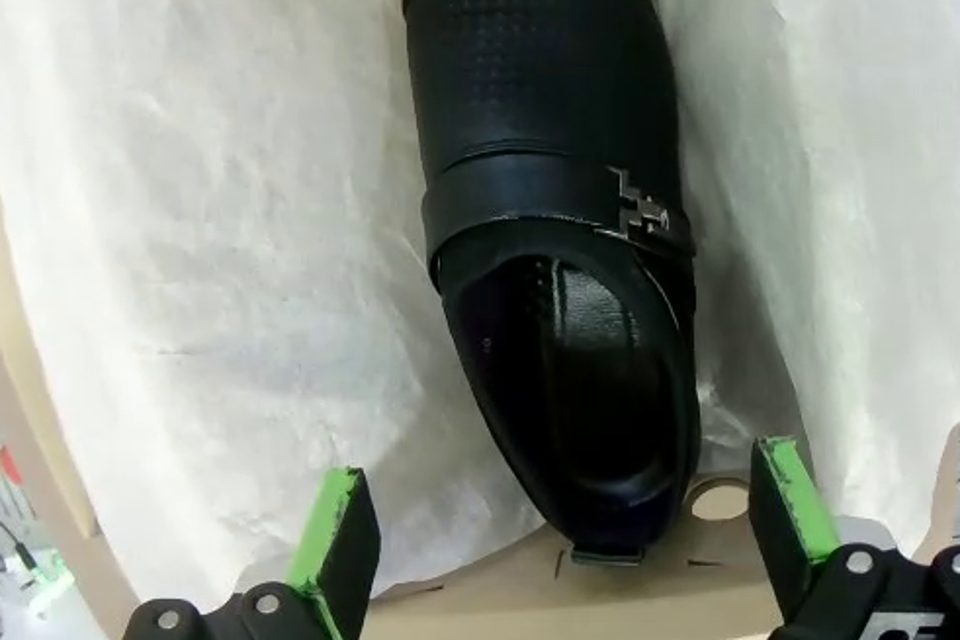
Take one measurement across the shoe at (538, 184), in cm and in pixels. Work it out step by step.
True span ≈ 8.0 cm
Edges: (424, 198), (677, 169)
Span in the image = √((677 − 424)² + (198 − 169)²) = 255 px
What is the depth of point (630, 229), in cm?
20.1
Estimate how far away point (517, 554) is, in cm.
26.8
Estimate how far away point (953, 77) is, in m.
0.160
